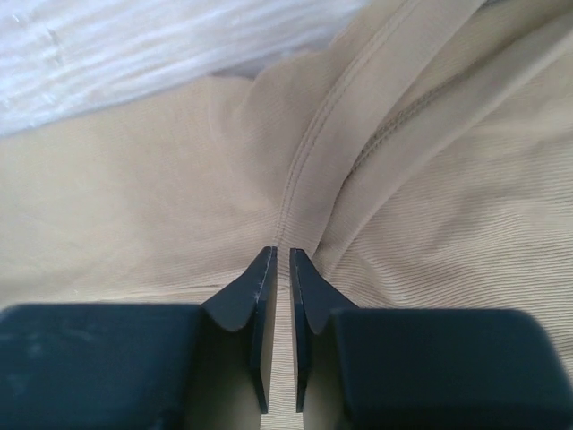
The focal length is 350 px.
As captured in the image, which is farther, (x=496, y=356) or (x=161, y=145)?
(x=161, y=145)

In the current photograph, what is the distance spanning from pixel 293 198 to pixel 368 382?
12.9 centimetres

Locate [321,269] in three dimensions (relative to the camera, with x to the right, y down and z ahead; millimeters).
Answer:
(16, 26, 170)

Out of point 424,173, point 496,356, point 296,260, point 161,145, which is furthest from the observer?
point 161,145

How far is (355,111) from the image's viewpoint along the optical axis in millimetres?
143

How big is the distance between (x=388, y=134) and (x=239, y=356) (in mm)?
120

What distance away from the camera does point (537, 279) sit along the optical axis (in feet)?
0.505

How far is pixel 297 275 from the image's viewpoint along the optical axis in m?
0.110

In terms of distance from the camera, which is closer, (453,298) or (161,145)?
(453,298)

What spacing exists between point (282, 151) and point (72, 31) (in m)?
0.130

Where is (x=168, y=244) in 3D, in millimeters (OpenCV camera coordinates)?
(-69, 17, 202)

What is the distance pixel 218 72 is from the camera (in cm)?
16.6

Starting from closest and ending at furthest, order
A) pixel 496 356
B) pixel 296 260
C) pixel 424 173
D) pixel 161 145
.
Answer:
pixel 496 356 < pixel 296 260 < pixel 424 173 < pixel 161 145

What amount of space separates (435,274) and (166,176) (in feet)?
0.476

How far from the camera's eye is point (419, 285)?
0.536 ft

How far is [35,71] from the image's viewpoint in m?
0.193

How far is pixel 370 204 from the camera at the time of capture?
0.499 ft

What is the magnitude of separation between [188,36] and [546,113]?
158 millimetres

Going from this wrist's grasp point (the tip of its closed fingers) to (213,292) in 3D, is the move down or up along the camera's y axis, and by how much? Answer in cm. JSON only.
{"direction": "down", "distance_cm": 2.7}

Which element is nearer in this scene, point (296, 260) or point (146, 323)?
point (146, 323)

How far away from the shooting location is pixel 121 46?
176 mm

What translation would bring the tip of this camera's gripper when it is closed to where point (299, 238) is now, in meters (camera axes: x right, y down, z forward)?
(0.008, -0.007, 0.014)

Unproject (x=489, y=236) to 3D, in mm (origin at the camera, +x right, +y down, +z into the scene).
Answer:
(89, 10, 154)

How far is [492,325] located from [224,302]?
6.5 cm

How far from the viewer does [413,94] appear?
14.1 centimetres

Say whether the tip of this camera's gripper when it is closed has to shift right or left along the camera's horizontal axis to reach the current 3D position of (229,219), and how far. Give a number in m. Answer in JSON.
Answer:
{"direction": "left", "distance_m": 0.028}

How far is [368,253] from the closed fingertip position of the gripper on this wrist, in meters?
0.044
